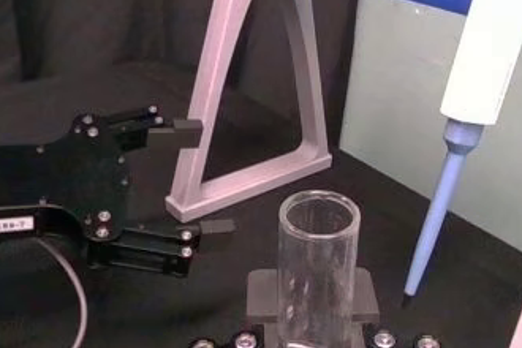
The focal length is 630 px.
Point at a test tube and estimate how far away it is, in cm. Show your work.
Pixel: (318, 220)
Edge pixels: (279, 301), (352, 306)
Size in pixels = √((352 − 279)² + (306 − 301)²) = 73 px
True size ≈ 1.6 cm
Distance = focal length × true size ÷ size in pixels = 630 × 1.6 ÷ 73 = 13.8 cm
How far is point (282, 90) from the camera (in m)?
0.971
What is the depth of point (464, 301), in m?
0.439
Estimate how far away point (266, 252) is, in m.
0.474
